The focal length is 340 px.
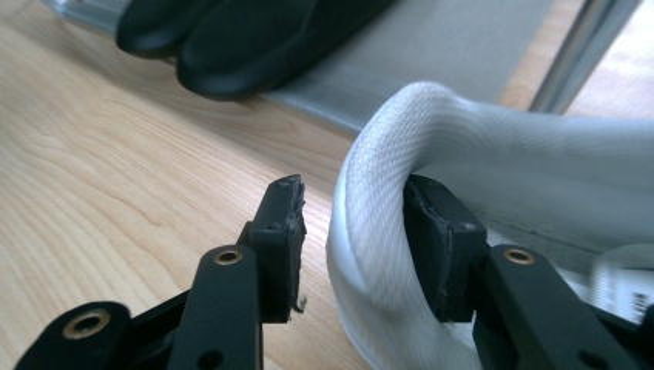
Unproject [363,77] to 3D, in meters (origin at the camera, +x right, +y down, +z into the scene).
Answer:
(0.023, -0.067, 0.211)

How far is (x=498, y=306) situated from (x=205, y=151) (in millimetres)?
201

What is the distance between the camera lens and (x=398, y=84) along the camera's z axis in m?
0.20

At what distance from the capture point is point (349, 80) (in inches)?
8.34

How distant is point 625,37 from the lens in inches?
7.16

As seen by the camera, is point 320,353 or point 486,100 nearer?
point 320,353

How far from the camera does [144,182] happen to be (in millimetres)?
224

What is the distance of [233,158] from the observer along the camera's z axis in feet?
0.70

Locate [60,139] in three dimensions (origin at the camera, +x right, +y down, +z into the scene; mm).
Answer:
(-213, -36, 268)

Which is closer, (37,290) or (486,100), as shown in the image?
(486,100)

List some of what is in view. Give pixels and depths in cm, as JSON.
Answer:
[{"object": "metal rack leg", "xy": [576, 53], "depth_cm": 17.0}]

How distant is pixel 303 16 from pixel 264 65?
0.04m

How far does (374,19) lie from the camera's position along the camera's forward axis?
23.2 centimetres

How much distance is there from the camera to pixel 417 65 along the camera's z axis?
205 mm

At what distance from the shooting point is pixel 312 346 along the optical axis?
0.15 m

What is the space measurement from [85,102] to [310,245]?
246 millimetres

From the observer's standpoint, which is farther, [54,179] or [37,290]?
[54,179]

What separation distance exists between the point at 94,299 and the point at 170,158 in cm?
9.6
